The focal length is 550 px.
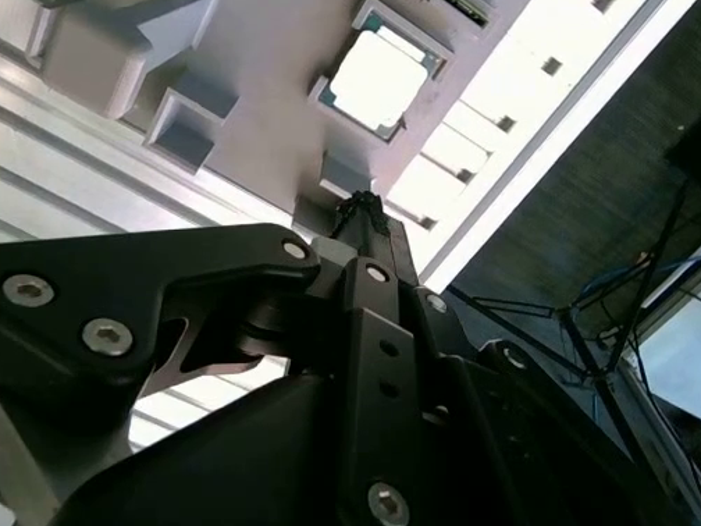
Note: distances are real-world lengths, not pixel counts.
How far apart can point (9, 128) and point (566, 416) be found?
362mm

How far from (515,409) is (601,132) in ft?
4.085

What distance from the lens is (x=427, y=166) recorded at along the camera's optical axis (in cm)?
35.0

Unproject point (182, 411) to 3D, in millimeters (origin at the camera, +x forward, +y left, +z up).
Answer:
(461, 142, -126)

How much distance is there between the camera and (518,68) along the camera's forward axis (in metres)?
0.319

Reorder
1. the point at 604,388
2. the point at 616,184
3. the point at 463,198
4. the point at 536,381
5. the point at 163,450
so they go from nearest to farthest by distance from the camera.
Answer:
1. the point at 163,450
2. the point at 536,381
3. the point at 463,198
4. the point at 604,388
5. the point at 616,184

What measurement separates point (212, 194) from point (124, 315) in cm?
29.4

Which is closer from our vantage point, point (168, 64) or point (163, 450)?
point (163, 450)

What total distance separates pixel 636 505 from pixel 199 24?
0.965 feet

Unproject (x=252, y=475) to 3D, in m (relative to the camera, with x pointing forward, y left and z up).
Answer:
(0.069, 0.012, -0.027)

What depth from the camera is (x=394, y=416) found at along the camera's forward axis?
0.081 metres

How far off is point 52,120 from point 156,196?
0.077 m

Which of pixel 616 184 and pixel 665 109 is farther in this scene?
pixel 616 184

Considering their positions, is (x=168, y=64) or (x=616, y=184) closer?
(x=168, y=64)

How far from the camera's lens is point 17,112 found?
1.091 feet

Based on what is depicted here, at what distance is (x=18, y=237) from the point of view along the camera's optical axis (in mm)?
378

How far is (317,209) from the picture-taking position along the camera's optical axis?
353 mm

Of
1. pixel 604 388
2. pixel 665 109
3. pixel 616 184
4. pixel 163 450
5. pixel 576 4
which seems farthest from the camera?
pixel 616 184

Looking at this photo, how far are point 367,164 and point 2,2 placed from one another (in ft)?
0.743

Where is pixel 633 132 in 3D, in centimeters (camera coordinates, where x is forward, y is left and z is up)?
(119.1, -60.4, 27.8)

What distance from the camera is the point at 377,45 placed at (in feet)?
0.957

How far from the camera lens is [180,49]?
0.915 ft

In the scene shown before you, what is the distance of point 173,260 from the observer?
95mm
